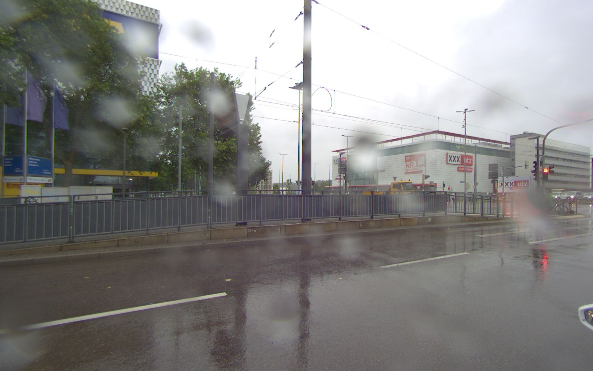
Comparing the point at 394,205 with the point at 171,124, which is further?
the point at 171,124

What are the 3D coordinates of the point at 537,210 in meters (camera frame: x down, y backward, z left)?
(1.46, -20.88, -16.39)

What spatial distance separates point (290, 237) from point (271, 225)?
2.16 feet

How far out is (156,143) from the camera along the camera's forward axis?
37016 mm

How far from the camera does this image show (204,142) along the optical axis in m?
36.9

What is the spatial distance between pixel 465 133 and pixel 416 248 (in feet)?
144

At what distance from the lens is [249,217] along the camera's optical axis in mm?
8394

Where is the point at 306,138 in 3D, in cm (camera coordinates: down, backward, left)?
(-151, -977, -24)

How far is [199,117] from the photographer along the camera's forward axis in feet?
118

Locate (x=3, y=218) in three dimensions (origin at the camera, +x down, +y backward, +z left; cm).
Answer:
(55, -580, 563)

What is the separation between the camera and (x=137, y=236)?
6813 mm

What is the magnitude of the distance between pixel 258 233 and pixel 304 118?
3.87 meters

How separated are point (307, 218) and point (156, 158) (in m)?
31.3

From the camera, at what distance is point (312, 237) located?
8706 mm

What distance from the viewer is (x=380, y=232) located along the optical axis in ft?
32.9

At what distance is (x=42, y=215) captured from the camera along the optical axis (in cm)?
608

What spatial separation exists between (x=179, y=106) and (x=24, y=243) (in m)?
4.18

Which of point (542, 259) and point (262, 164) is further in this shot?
point (262, 164)

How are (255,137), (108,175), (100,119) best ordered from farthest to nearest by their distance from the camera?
1. (108,175)
2. (255,137)
3. (100,119)

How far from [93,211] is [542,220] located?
21794 millimetres

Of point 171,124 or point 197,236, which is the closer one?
point 197,236

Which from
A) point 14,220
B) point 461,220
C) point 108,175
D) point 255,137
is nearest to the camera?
point 14,220

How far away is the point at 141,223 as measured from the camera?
7030 mm
